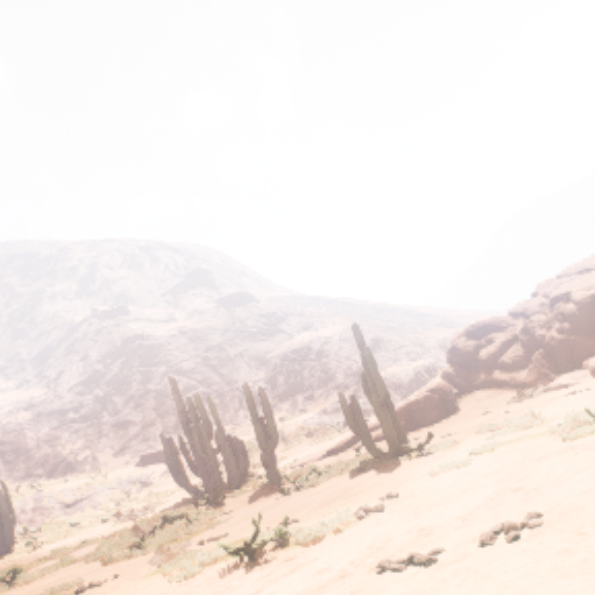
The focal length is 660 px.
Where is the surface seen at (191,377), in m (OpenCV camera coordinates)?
(-10.15, 8.18, 64.82)

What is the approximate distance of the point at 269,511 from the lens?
15033 millimetres

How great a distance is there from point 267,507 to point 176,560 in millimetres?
4866

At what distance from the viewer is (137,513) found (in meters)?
28.4

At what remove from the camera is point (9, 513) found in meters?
29.1

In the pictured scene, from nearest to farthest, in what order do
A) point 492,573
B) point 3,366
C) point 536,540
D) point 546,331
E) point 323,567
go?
point 492,573 < point 536,540 < point 323,567 < point 546,331 < point 3,366

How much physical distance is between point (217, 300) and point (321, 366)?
24.0 m

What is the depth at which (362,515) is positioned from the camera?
31.9 feet

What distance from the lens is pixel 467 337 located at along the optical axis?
1239 inches

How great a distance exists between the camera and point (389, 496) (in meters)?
10.9

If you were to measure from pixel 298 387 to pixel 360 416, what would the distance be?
42656 mm

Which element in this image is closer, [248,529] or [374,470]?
[248,529]

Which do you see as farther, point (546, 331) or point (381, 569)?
point (546, 331)

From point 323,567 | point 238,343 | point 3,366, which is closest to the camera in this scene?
point 323,567

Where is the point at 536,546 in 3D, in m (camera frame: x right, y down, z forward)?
(2.09, 2.18, 5.35)

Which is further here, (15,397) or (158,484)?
(15,397)

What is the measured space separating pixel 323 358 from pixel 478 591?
5774 centimetres

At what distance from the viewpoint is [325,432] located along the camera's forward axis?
4023 cm

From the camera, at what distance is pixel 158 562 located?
1177cm

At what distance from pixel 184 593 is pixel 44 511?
3262 cm

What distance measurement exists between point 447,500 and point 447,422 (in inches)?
600

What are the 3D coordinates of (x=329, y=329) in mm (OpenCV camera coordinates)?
(3564, 3867, 70412)

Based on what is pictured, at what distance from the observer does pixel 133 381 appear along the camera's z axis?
66.2 meters
